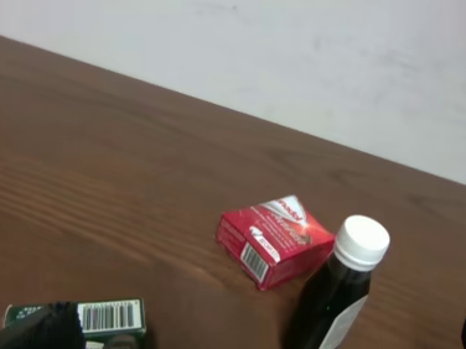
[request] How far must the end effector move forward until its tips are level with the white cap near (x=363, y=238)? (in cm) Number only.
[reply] 13.2
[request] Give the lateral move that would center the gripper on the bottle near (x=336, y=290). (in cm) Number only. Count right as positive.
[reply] 4.7
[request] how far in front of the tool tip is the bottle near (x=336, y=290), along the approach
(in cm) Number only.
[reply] 12.7
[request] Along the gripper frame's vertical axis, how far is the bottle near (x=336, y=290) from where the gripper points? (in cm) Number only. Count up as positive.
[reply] -10.4
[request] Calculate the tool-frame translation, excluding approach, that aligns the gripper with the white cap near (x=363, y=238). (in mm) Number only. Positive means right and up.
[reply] 61, -67
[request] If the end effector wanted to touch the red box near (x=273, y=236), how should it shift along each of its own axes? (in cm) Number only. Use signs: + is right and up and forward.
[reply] 0.9, -12.0, 20.9
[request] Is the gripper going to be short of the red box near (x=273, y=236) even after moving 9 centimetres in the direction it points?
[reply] Yep
